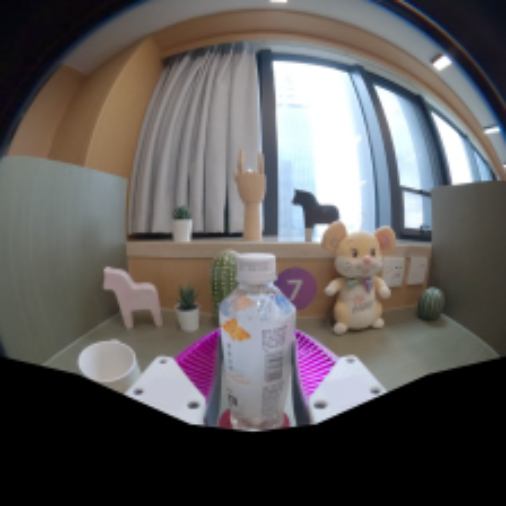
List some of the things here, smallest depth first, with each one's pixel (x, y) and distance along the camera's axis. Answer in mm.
- pink horse figurine: [129, 294], 390 mm
- mouse plush toy: [358, 256], 392 mm
- green cactus: [222, 269], 419 mm
- small potted plant: [186, 310], 428 mm
- green cactus: [181, 213], 511 mm
- small potted plant: [181, 217], 512 mm
- black horse figurine: [315, 213], 537 mm
- wooden hand model: [251, 186], 565 mm
- gray curtain: [204, 107], 718 mm

